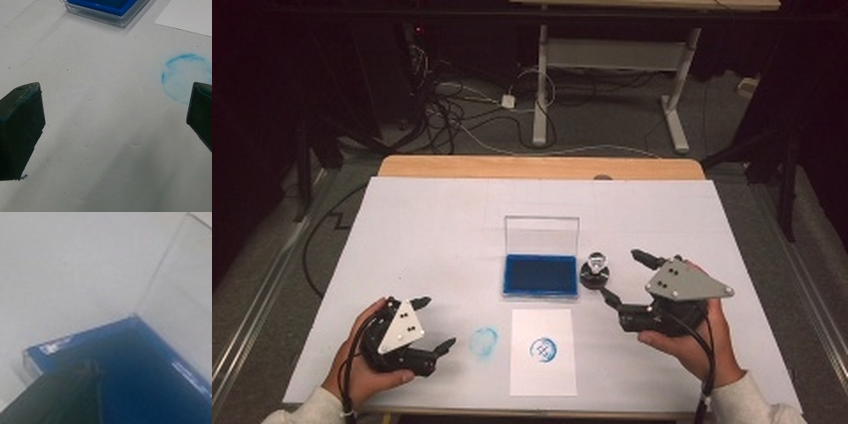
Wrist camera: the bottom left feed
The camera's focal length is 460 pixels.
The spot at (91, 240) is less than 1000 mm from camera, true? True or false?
True
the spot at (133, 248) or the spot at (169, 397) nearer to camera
The spot at (169, 397)
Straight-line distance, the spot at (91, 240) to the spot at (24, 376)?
189 mm
